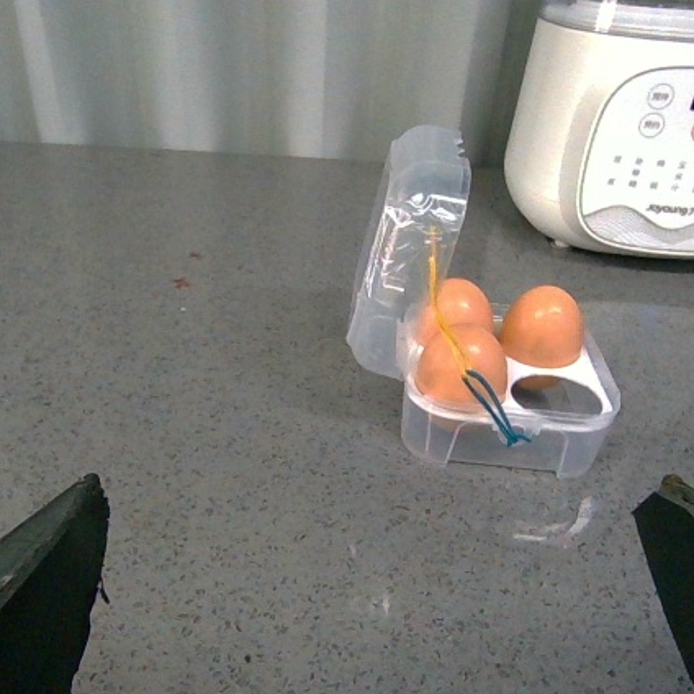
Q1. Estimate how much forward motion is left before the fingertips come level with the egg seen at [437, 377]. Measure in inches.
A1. That'd be 7.0 inches.

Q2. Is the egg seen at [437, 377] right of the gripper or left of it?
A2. That's right.

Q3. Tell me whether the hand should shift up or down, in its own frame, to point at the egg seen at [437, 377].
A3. Move the gripper down.

